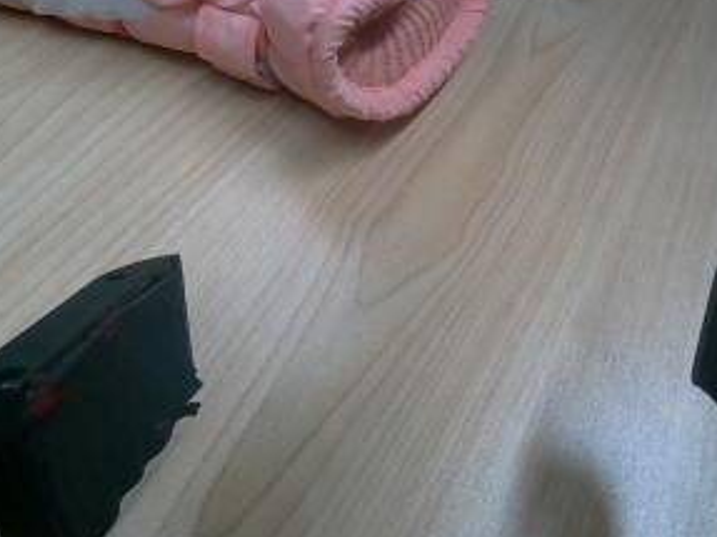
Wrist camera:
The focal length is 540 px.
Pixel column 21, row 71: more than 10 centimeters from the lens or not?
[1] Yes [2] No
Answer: [1] Yes
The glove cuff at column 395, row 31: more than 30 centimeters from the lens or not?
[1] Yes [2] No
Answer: [2] No
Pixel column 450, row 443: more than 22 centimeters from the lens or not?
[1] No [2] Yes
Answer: [1] No
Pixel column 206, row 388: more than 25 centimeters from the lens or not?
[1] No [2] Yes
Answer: [1] No
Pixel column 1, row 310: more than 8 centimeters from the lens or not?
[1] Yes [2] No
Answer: [1] Yes
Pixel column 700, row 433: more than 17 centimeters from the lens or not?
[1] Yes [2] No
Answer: [2] No
